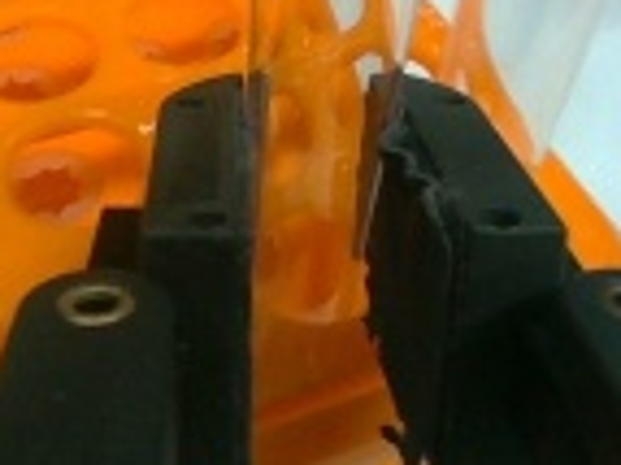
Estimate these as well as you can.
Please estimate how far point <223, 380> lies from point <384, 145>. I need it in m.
0.025 m
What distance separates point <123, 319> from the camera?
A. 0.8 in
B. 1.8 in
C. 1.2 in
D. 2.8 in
D. 2.8 in
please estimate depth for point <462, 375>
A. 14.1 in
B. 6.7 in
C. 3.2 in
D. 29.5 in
C. 3.2 in
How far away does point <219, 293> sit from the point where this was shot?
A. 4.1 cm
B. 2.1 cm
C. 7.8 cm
C. 7.8 cm
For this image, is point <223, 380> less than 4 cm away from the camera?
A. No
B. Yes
A. No
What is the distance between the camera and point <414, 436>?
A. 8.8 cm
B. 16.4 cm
A. 8.8 cm
